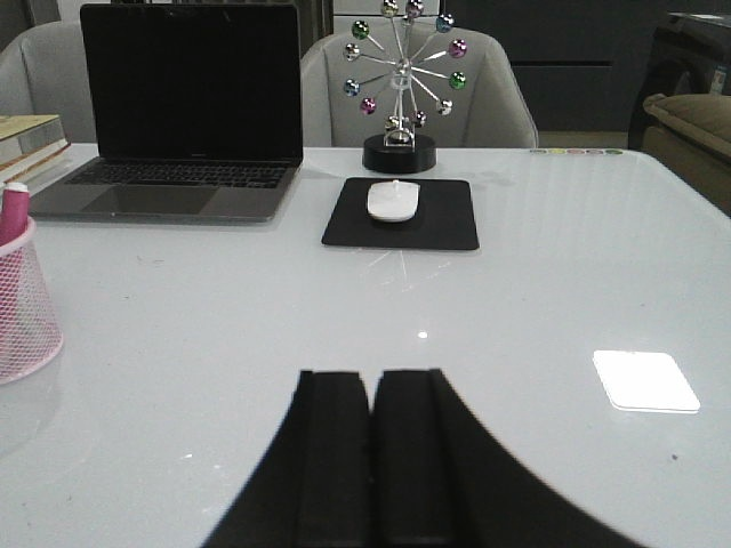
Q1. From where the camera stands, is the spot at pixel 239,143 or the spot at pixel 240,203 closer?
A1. The spot at pixel 240,203

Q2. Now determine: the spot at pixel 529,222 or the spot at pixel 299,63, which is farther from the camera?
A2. The spot at pixel 299,63

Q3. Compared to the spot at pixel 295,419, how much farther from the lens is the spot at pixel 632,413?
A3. 27.0 cm

